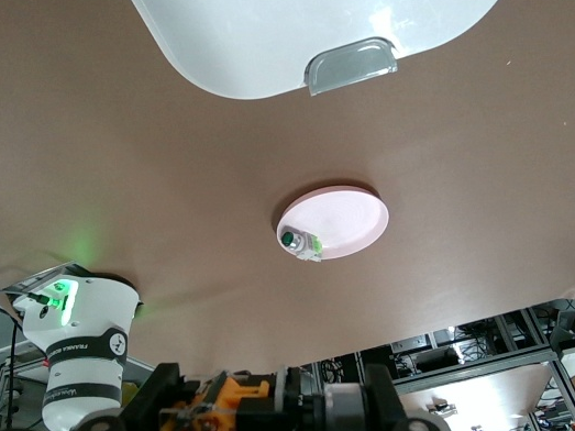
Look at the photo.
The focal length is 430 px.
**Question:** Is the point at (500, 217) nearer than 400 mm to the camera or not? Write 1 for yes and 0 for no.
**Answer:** 0

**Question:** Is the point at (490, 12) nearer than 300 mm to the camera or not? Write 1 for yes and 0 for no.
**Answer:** 0

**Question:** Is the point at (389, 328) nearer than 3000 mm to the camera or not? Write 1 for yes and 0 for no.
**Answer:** 1

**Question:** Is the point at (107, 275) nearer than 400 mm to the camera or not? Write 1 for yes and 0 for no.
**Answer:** 0

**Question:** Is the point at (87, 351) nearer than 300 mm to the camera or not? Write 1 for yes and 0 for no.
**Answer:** 0

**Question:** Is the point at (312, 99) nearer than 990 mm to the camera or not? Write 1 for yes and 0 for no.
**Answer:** 1

